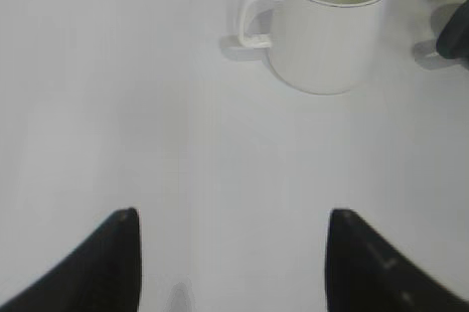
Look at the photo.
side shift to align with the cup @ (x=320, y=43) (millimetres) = right by 70
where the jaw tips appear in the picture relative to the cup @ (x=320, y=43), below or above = below
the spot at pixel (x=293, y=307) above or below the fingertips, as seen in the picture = below
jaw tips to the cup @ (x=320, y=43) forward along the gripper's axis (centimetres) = 26.6
